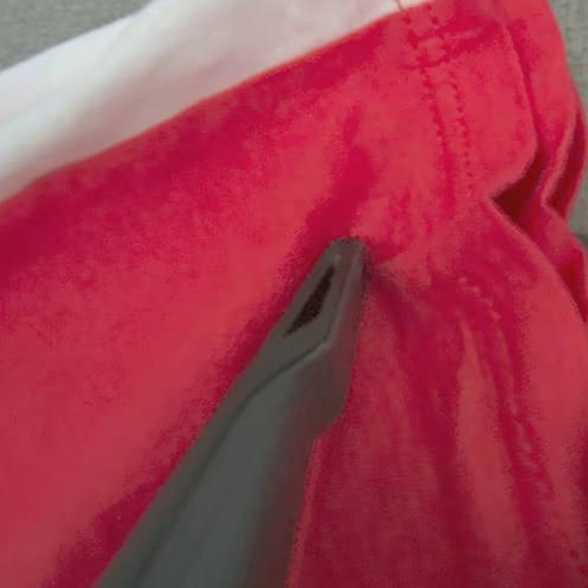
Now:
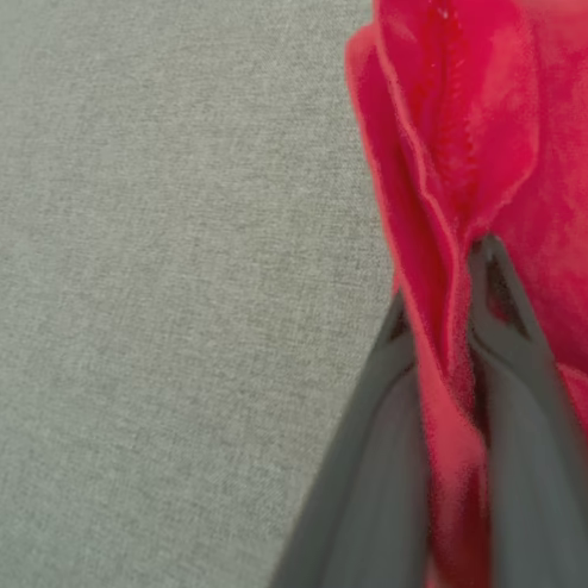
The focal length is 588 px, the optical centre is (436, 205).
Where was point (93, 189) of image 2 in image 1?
out of view
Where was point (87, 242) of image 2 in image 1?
out of view
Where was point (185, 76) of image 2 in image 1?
out of view
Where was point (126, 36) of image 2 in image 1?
out of view
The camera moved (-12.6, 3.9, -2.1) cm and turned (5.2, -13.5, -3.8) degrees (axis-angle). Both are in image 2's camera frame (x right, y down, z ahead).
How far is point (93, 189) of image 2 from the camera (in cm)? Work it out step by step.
Match in image 1: out of view, so can't triangulate
Depth by eye ≈ 24.9 cm
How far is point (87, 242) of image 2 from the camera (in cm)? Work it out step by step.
Match in image 1: out of view, so can't triangulate
Depth by eye ≈ 23.8 cm
